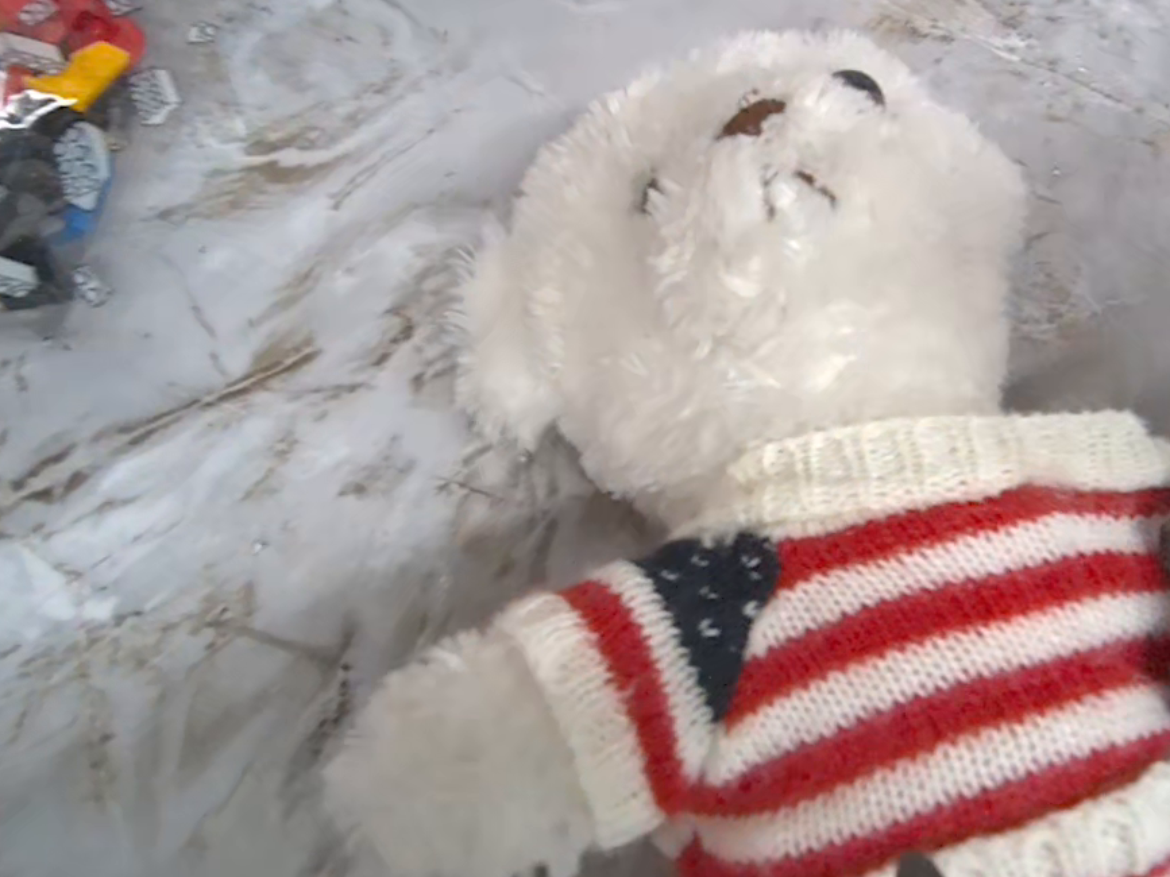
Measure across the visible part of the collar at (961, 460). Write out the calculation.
Real size ≈ 9.3 cm
Edge pixels: (702, 491), (1155, 438)
Apparent size = √((1155 - 702)² + (491 - 438)²) = 456 px
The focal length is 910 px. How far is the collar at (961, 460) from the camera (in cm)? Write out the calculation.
Depth = focal length × real size / apparent size = 910 × 9.3 / 456 = 18.6 cm
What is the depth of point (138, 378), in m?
0.245
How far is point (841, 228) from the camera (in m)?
0.185
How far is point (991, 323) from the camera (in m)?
0.203
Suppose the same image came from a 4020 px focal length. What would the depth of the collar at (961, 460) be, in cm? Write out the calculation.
Depth = focal length × real size / apparent size = 4020 × 9.3 / 456 = 82.0 cm
